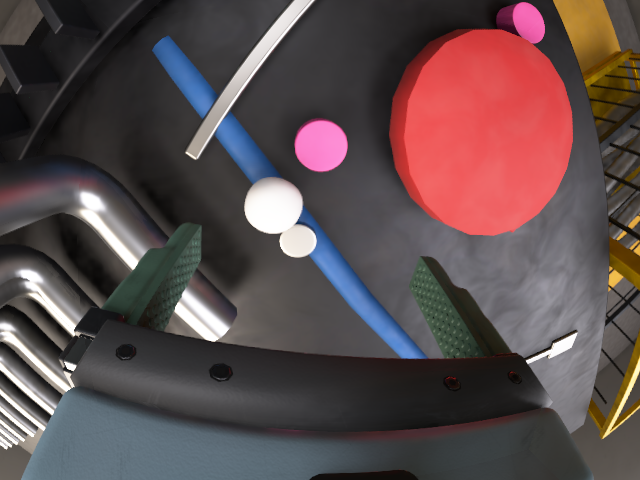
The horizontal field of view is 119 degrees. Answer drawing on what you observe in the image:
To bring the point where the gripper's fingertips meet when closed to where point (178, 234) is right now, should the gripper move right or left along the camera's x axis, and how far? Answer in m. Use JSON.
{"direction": "left", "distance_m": 0.058}

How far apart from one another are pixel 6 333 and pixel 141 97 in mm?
414

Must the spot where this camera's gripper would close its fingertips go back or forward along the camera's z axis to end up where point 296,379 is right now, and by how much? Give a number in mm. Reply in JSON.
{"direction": "back", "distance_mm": 95}

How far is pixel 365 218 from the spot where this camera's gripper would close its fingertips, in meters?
0.172

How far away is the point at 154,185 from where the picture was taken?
0.926 feet

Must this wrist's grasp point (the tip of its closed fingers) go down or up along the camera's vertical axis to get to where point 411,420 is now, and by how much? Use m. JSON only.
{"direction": "down", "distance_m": 0.026}

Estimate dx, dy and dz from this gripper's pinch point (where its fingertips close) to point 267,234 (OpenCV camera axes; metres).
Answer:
(-0.050, -0.015, 0.162)

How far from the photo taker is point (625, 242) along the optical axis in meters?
0.926

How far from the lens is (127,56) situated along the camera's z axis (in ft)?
0.727

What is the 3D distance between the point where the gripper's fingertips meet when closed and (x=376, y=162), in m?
0.170

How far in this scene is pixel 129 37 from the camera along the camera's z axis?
0.699 ft

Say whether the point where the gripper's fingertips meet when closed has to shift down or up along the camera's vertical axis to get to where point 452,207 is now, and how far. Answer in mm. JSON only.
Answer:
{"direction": "up", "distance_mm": 38}

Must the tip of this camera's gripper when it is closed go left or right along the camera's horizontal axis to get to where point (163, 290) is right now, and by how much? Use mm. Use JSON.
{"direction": "left", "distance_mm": 50}

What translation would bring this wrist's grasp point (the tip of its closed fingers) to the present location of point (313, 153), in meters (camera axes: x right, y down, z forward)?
(-0.001, -0.081, 0.099)

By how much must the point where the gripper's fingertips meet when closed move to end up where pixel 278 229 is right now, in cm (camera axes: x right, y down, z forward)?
(-3.0, -1.8, 10.2)

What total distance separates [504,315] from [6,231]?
0.571 meters

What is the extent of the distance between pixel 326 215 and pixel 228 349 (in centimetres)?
25.5

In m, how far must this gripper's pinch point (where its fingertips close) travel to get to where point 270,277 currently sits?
0.195

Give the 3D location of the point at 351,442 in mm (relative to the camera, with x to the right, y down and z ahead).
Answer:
(5, 35, 45)

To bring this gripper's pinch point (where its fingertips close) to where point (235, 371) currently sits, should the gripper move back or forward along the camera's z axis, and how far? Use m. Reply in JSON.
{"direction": "back", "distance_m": 0.097}
